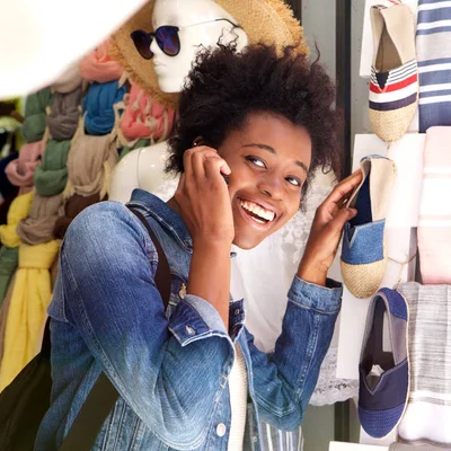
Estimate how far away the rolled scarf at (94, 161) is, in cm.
152.8
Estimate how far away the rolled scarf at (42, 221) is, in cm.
148.3
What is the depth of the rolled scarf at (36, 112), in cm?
150.5
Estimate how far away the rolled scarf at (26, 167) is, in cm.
150.5
